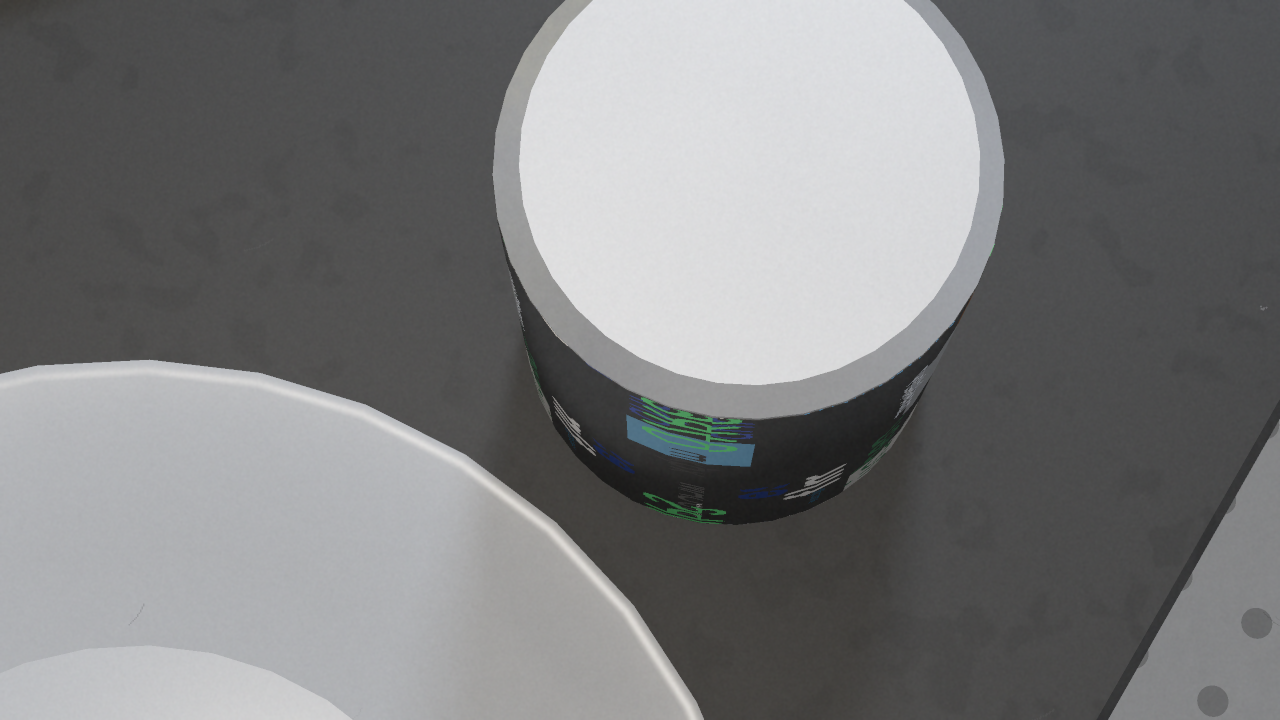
* **the can located at 742,237-the spot at pixel 1153,49 closer to camera:** the can located at 742,237
* **the spot at pixel 167,666 z-depth:** 46.2 cm
* **the spot at pixel 501,375 camera distance:** 47.7 cm
* **the spot at pixel 704,353 distance from lens:** 36.5 cm
* **sensor-to-spot at pixel 403,680 distance:** 45.8 cm
* **the spot at pixel 1153,49 → the spot at pixel 566,425 length:** 13.7 cm
* **camera range to the spot at pixel 566,425:** 44.7 cm
* **the spot at pixel 704,353 ↔ the can located at 742,237 distance:** 1.8 cm
